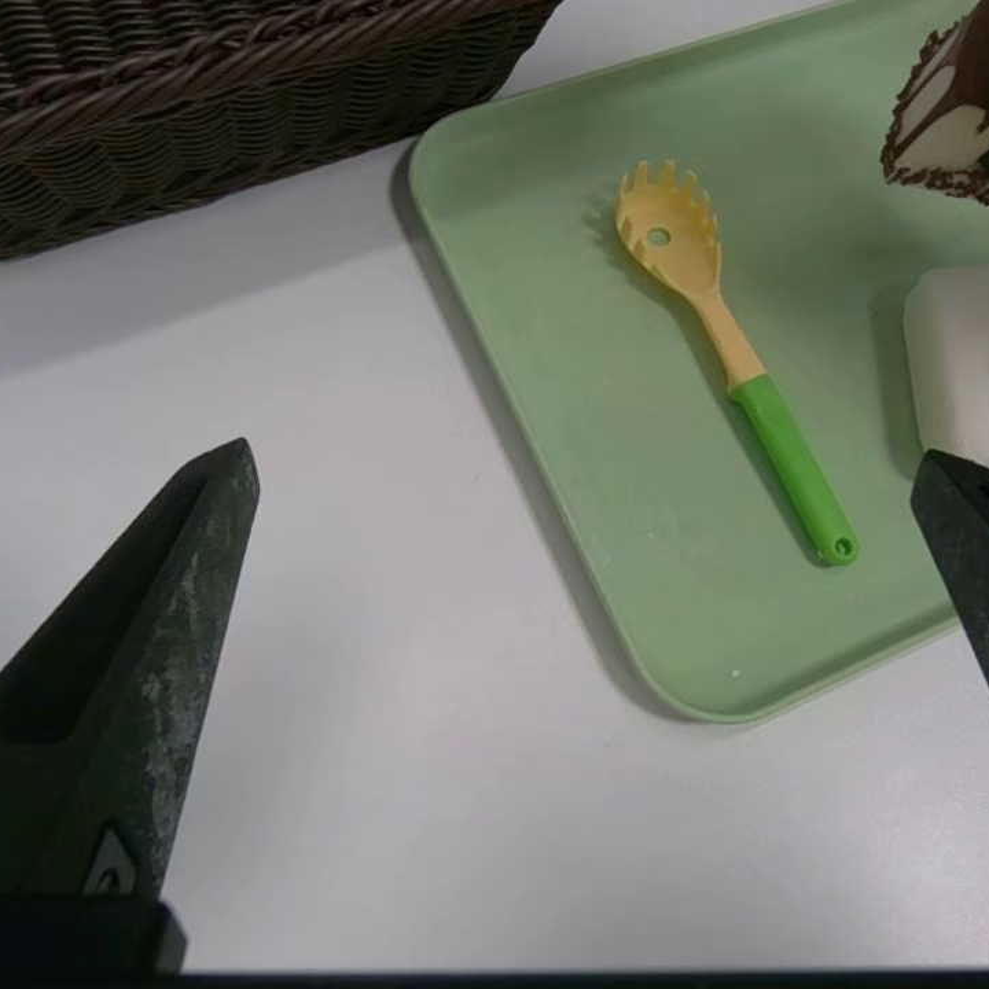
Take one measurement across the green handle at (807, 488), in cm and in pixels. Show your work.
Actual size ≈ 7.5 cm
Edges: (747, 380), (848, 562)
Apparent size = √((848 - 747)² + (562 - 380)²) = 208 px
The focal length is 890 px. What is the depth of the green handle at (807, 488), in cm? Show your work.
Distance from the camera = focal length × actual size / apparent size = 890 × 7.5 / 208 = 32.1 cm
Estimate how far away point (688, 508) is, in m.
0.326
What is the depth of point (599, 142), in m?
0.378
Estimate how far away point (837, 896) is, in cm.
28.8
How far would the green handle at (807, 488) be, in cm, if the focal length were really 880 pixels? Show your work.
Distance from the camera = focal length × actual size / apparent size = 880 × 7.5 / 208 = 31.7 cm
